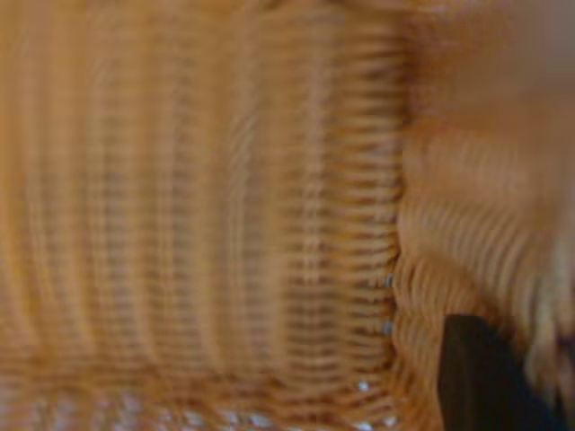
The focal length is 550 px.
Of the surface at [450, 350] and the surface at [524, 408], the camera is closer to the surface at [524, 408].
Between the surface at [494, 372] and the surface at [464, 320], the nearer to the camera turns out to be the surface at [494, 372].
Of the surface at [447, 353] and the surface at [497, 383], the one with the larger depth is the surface at [447, 353].
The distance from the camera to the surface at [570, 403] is 10.9 cm.
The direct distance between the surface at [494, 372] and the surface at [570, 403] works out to 2.3 cm.
